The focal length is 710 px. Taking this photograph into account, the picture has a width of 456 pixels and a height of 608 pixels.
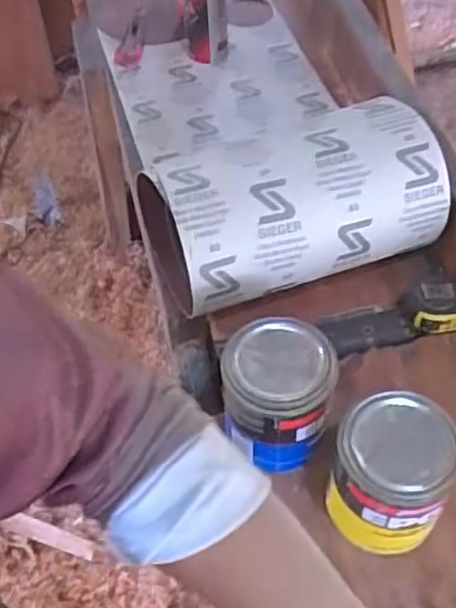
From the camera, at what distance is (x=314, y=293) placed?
84.8 cm

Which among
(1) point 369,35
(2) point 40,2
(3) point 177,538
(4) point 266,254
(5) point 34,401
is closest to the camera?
(5) point 34,401

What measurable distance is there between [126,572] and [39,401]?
3.369 feet

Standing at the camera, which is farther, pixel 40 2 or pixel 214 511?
pixel 40 2

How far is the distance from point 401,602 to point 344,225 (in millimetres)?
374

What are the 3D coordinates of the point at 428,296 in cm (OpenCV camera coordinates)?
(22.2, -0.9, 78.6)

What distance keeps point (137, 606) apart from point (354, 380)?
692 millimetres

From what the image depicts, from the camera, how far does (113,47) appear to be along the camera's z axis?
1.115 m

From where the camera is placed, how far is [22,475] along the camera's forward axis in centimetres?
34.3

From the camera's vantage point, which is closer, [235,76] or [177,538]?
[177,538]

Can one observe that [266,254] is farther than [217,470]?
Yes

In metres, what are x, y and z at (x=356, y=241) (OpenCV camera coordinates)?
(0.139, -0.068, 0.771)

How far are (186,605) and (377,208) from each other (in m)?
0.767

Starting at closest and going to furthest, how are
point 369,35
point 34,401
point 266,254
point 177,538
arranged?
point 34,401 < point 177,538 < point 266,254 < point 369,35

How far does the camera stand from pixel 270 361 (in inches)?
25.66

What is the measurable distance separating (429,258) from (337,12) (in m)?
0.398

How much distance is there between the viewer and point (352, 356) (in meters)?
0.787

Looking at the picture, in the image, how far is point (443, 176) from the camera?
0.780 meters

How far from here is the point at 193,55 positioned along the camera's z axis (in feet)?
3.611

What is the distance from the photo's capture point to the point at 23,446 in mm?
336

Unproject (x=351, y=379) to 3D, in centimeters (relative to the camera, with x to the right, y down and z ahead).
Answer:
(13.4, 8.1, 76.4)

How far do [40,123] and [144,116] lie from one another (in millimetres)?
901

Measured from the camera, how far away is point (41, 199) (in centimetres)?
182.7
